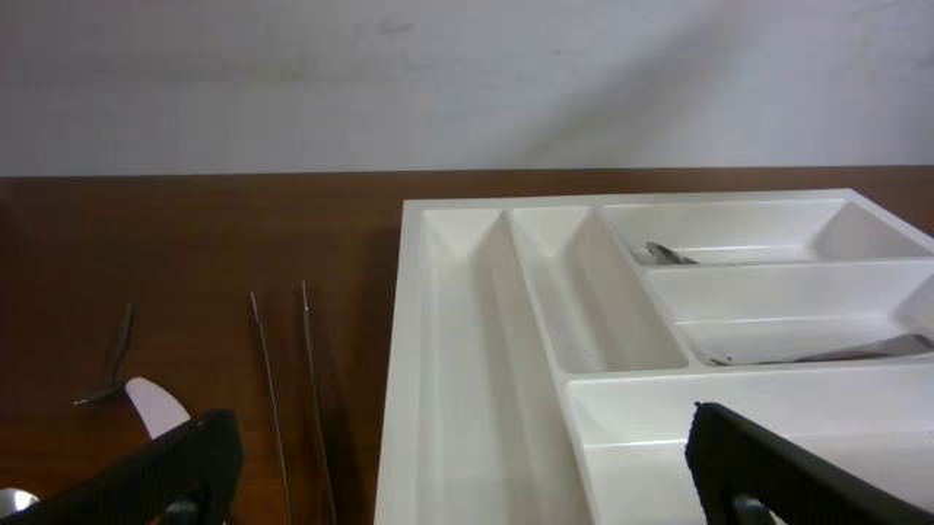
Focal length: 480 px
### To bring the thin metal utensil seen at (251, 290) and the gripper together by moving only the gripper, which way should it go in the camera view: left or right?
Left

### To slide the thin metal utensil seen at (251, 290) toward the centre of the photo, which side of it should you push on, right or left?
Left

